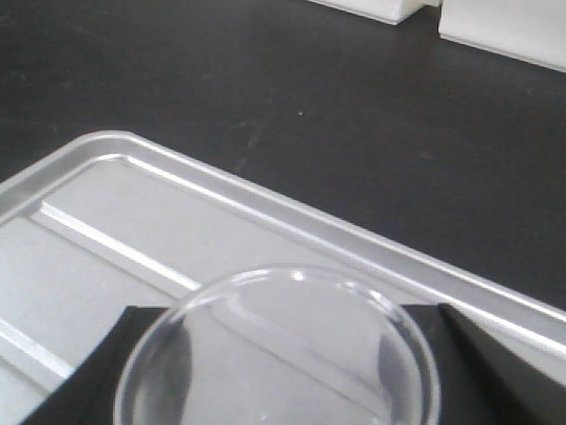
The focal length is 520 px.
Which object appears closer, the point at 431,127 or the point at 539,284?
the point at 539,284

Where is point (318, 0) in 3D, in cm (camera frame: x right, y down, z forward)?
(2.6, -15.4, 37.4)

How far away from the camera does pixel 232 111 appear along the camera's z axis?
273 mm

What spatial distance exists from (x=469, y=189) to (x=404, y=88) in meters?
0.095

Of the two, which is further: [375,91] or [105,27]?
[105,27]

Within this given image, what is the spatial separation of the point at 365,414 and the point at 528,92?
23.9 cm

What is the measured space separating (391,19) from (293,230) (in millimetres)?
218

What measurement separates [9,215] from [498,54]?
0.307m

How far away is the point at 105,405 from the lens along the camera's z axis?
0.267 feet

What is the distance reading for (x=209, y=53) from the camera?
32.4 centimetres

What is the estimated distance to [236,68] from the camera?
0.311 m

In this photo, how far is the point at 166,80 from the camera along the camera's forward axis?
0.966 ft

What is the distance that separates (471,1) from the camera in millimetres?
302

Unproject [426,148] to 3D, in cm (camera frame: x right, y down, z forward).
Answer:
(7.1, -3.2, 25.7)

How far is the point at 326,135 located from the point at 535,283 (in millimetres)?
118

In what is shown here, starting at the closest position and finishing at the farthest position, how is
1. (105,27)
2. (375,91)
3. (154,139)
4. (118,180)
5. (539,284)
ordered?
(539,284) < (118,180) < (154,139) < (375,91) < (105,27)

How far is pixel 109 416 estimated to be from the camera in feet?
0.261

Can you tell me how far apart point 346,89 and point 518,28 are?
0.344 feet

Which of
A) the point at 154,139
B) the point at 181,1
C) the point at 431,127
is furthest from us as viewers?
the point at 181,1

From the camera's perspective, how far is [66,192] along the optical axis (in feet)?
0.683

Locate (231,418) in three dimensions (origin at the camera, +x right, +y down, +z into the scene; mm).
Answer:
(-12, 49, 124)

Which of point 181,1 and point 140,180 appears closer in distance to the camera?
point 140,180

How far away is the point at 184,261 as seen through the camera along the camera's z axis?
183 mm
